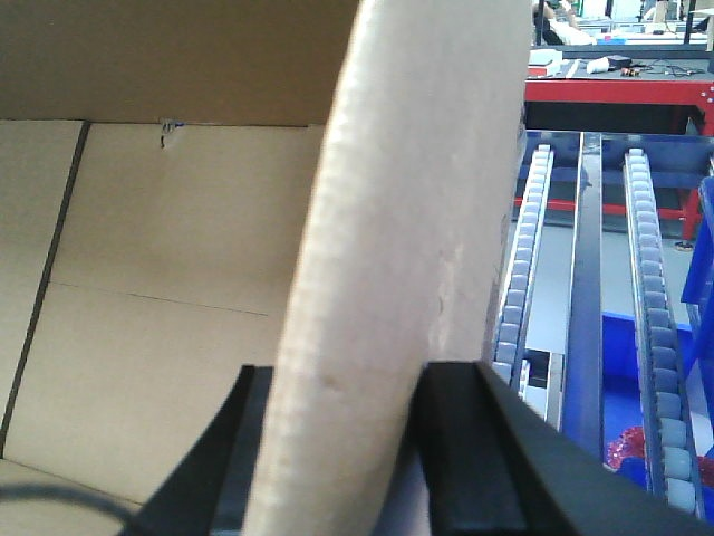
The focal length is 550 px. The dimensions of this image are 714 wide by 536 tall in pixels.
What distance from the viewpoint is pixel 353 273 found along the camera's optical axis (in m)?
0.074

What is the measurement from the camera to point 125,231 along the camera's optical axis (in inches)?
15.95

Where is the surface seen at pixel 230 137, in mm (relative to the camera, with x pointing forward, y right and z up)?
(389, -88, 78)

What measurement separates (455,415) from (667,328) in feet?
2.093

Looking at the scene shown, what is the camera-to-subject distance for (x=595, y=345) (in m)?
0.616

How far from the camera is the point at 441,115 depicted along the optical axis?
103 millimetres

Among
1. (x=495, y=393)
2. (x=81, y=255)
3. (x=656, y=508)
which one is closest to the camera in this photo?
(x=656, y=508)

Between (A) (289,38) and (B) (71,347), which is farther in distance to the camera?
(B) (71,347)

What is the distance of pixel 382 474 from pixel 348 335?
0.092 feet

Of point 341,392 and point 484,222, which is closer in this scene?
point 341,392

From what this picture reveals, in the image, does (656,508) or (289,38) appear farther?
(289,38)

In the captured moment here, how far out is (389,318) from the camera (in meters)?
0.086

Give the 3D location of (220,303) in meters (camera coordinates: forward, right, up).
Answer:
(0.365, -0.090, -0.035)

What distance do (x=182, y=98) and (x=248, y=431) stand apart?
1.033 ft

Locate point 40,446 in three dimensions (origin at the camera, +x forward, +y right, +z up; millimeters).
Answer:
(384, -217, -135)

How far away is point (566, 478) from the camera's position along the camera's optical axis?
7.1cm

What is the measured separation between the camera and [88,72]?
34.4cm

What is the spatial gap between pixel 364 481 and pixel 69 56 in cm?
32.9

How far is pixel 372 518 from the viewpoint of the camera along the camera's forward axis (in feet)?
0.286

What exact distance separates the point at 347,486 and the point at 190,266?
324 millimetres

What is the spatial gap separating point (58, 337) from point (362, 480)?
39.1 cm

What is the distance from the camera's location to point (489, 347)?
0.757 feet

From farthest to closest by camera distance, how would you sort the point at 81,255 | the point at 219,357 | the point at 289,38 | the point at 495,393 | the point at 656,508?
the point at 81,255
the point at 219,357
the point at 289,38
the point at 495,393
the point at 656,508
